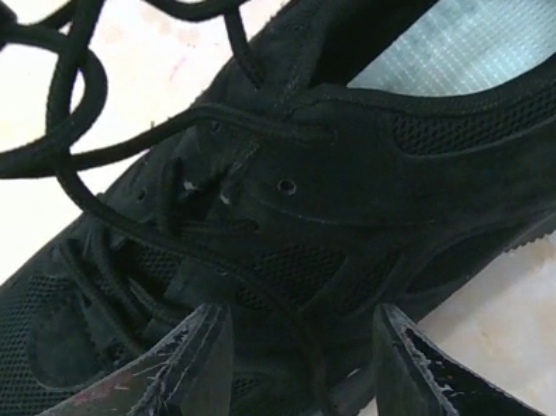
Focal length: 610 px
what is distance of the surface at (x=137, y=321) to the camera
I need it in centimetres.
About 16.4 cm
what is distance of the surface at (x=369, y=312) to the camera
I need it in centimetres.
About 16.0 cm
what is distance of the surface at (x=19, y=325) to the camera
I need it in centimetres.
About 18.0 cm
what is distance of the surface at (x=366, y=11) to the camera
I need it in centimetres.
About 16.5 cm
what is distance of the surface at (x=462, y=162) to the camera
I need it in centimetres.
About 13.8 cm
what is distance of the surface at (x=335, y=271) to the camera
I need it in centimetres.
About 15.3 cm
